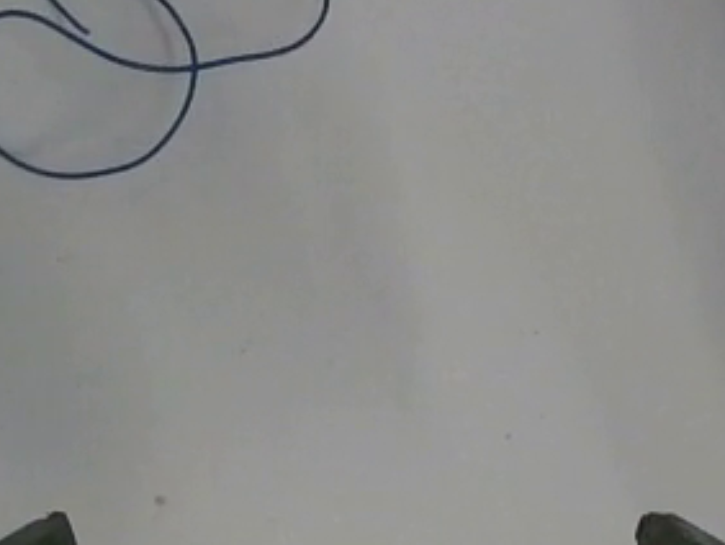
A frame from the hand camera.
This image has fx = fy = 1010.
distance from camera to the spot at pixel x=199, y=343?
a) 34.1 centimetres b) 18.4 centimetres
a

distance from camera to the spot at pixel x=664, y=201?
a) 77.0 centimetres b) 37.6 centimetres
b

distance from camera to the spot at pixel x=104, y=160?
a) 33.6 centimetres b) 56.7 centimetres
a

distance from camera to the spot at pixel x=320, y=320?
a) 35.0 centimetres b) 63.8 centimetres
a

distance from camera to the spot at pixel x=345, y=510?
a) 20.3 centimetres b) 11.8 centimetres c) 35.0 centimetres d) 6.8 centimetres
c

